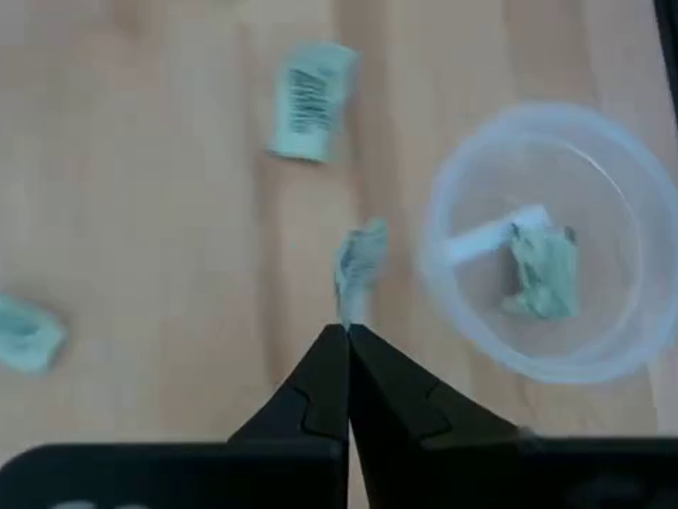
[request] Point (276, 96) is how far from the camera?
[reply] Approximately 22.0 centimetres.
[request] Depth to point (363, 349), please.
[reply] About 9.0 centimetres from the camera.
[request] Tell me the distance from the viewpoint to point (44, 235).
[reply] I'd estimate 18.8 centimetres.
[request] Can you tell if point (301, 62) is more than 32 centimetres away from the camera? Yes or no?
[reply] No
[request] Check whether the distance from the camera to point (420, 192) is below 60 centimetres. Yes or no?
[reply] Yes
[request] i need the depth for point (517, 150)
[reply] It's 24.1 centimetres away.
